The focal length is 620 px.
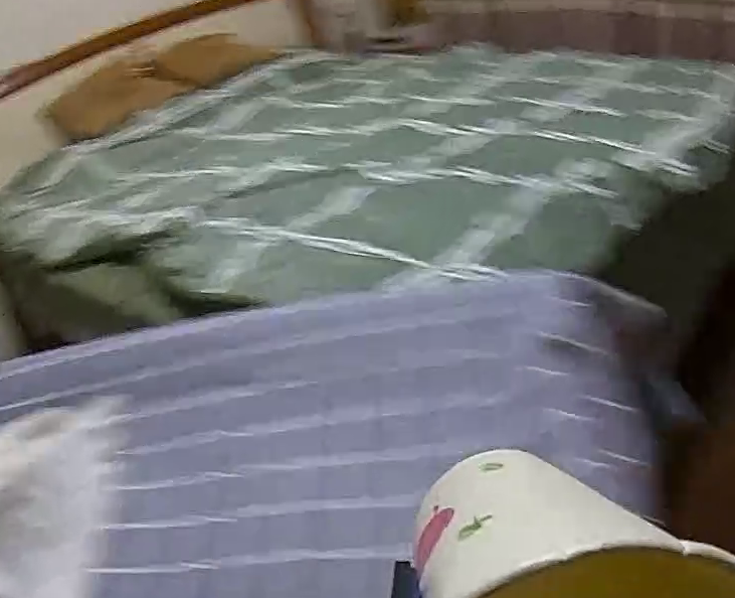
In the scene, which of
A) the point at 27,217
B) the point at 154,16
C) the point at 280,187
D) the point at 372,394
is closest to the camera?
the point at 372,394

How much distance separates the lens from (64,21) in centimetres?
214.7

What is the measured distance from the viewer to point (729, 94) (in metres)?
1.41

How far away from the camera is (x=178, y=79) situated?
231.2 cm

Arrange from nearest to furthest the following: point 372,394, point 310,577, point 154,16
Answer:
point 310,577 → point 372,394 → point 154,16

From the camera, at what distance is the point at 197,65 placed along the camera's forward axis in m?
2.36

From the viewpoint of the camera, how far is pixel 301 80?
7.593 ft

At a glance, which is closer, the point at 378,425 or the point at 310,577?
the point at 310,577

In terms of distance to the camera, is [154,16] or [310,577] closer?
[310,577]

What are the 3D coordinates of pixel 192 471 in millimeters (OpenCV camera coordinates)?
(-93, 87, 307)

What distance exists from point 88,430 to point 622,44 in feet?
9.45

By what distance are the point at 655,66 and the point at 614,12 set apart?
104.5 centimetres

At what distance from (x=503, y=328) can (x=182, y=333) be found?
20.2cm

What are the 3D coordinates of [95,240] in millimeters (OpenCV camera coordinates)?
(-593, -150, 1262)

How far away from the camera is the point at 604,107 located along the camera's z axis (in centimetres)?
135.7

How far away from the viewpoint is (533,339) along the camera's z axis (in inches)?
12.42

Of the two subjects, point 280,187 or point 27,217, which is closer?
point 280,187

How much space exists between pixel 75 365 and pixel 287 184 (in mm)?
877

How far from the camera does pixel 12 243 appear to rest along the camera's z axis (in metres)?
1.61

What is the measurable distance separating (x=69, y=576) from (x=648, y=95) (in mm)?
1595

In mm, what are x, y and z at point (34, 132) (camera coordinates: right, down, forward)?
(-1285, -705, 2105)

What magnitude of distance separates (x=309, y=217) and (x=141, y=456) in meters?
0.75

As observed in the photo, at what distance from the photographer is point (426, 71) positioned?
2000 mm
